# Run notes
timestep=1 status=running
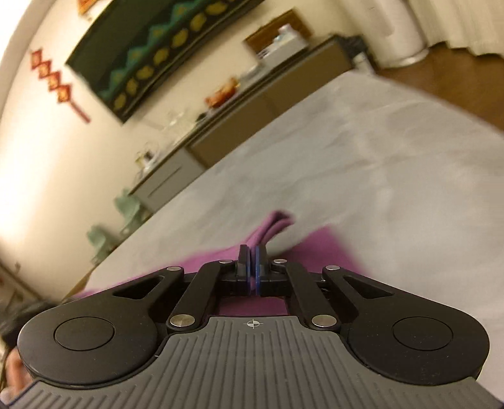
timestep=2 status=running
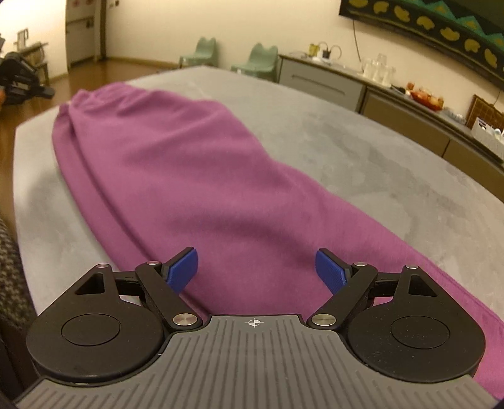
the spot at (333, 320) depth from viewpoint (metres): 0.06
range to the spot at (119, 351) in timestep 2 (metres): 0.04
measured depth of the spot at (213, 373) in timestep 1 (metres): 0.04
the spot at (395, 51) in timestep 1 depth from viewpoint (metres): 1.13
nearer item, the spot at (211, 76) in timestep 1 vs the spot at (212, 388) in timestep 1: spot at (212, 388) in timestep 1
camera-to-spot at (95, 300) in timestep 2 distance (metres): 0.06
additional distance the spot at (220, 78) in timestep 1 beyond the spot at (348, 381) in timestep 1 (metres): 1.50
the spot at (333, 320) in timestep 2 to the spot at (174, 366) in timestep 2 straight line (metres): 0.05
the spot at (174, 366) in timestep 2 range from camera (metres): 0.05
